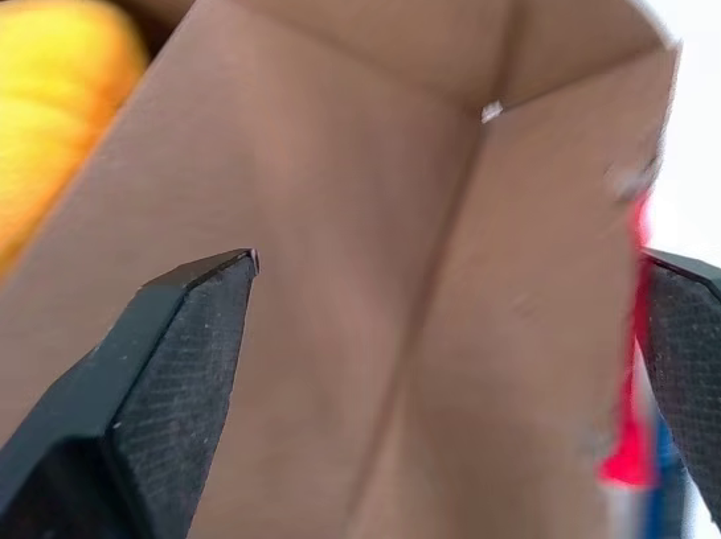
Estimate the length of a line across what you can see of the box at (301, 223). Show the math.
Physical size ≈ 12.3 cm
Edges: (70, 190), (634, 272)
Size in pixels = √((634 - 70)² + (272 - 190)²) = 570 px
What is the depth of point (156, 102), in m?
0.132
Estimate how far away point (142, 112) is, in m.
0.130
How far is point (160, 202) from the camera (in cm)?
12.6
